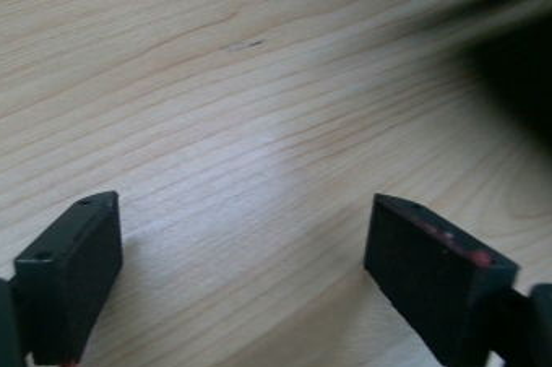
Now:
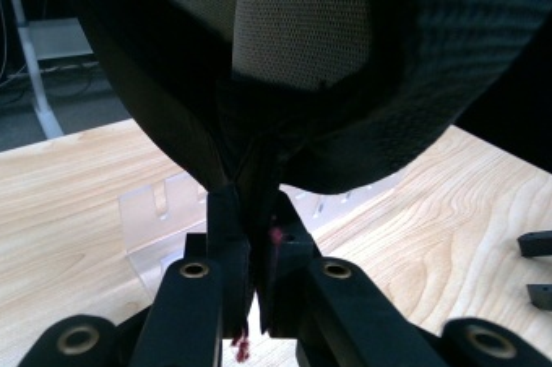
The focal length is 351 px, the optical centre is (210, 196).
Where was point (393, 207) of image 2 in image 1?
out of view
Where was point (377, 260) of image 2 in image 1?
out of view
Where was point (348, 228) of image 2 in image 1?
out of view
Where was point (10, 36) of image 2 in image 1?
out of view
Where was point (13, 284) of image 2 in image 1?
out of view
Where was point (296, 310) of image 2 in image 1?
on the gripper
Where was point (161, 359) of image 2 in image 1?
on the gripper
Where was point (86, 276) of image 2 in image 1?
out of view
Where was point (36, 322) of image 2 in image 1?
out of view
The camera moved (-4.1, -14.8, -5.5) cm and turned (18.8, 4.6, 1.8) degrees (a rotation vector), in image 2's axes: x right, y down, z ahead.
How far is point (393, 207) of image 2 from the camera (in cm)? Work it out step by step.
Same point in image 1: out of view, so can't triangulate
Estimated depth: about 36.8 cm
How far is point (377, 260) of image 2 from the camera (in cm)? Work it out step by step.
Same point in image 1: out of view, so can't triangulate
Estimated depth: about 31.4 cm
